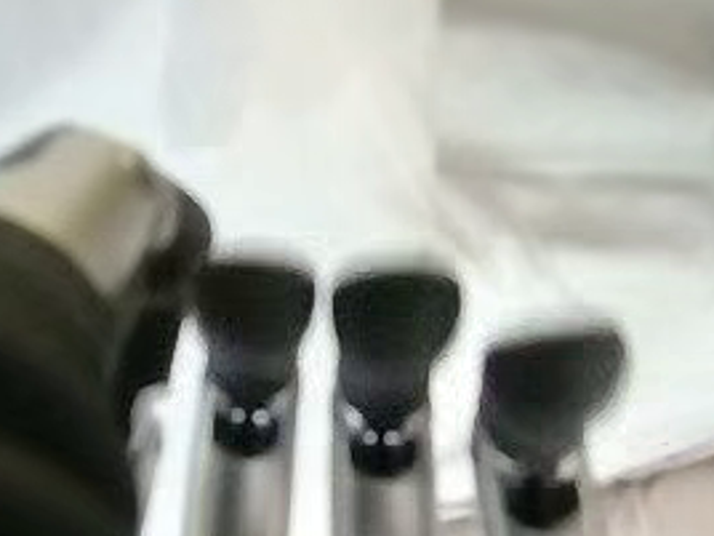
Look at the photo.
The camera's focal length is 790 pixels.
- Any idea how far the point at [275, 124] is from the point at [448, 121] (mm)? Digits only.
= 63
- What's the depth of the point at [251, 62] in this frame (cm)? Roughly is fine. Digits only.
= 28
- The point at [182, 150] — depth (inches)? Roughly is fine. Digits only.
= 11
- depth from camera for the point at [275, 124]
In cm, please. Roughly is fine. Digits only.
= 28
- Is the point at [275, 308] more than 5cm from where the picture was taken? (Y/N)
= Y
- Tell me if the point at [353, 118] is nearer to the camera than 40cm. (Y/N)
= Y
